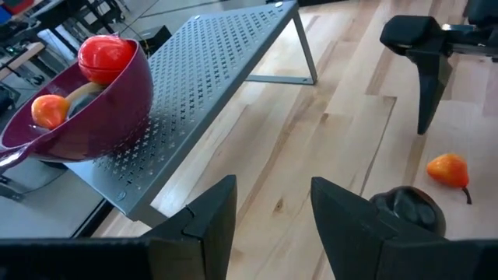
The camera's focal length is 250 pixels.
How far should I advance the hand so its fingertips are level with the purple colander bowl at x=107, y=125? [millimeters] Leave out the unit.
104
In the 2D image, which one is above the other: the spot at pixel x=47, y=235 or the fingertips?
the fingertips
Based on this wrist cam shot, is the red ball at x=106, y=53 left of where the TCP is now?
yes
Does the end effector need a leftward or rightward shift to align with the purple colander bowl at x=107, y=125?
left
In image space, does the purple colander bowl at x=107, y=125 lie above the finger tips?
yes
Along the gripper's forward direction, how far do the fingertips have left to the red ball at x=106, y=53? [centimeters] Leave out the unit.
16.1
